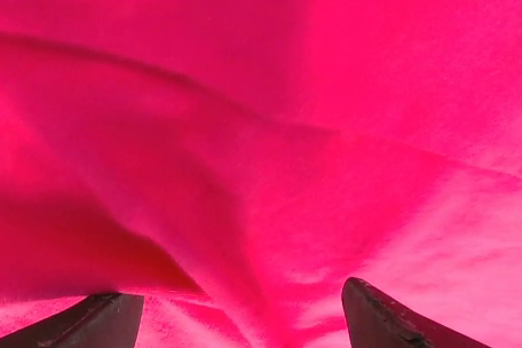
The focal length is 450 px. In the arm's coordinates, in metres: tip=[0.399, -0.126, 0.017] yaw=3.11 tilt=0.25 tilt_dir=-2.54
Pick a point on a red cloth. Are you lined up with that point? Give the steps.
Red cloth: at (219, 133)
Where the gripper would land: (236, 271)
Error right in the picture ≈ -0.004 m
Error up in the picture ≈ 0.049 m
Picture right, in the arm's axes = (cos(yaw), sin(yaw)) = (cos(3.11), sin(3.11)) = (-1.000, 0.032)
Picture up, in the arm's axes = (-sin(yaw), cos(yaw)) = (-0.032, -1.000)
Move = error right · picture right + error up · picture up = -0.004 · (-1.000, 0.032) + 0.049 · (-0.032, -1.000) = (0.002, -0.049) m
New position = tip + move = (0.399, -0.126) + (0.002, -0.049) = (0.401, -0.175) m
Length of the move = √(0.002² + (-0.049)²) = 0.049 m
Lined up (within 0.02 m)? 0.049 ≥ 0.02, so no
